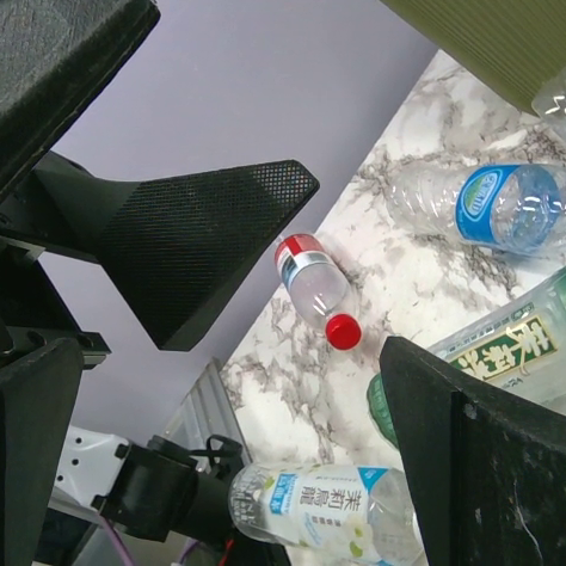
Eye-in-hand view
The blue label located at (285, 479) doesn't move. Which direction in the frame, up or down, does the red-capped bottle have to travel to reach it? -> down
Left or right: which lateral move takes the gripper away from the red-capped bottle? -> left
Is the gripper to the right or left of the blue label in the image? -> left
